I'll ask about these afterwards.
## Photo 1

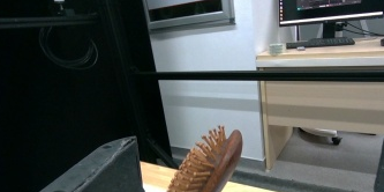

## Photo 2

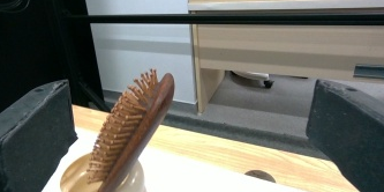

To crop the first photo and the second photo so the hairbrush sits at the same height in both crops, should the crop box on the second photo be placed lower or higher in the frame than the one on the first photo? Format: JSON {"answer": "higher"}
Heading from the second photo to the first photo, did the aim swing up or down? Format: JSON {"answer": "up"}
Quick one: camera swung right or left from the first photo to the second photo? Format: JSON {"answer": "right"}
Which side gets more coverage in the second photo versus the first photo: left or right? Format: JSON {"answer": "right"}
